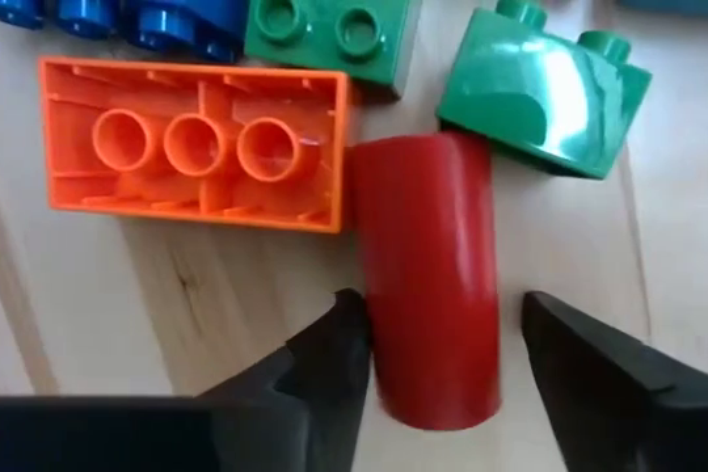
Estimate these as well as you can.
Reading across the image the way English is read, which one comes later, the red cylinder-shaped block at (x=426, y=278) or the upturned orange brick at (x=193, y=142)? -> the red cylinder-shaped block
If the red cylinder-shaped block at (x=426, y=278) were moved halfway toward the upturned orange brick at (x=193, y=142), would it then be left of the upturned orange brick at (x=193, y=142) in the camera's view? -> no
